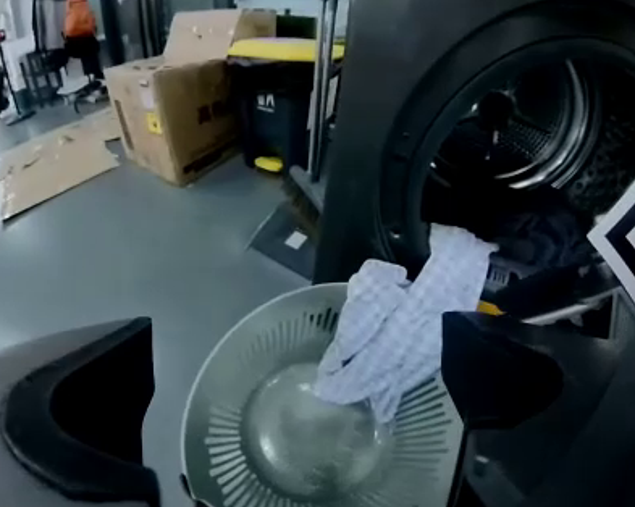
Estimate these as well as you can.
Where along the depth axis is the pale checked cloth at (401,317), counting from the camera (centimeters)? 34.0
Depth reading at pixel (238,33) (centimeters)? 71.0
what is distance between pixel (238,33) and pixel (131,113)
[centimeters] 56.5
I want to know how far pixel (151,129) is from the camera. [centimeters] 72.3
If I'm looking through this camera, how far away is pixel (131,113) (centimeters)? 71.6
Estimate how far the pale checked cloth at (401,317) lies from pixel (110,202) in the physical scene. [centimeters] 107.6
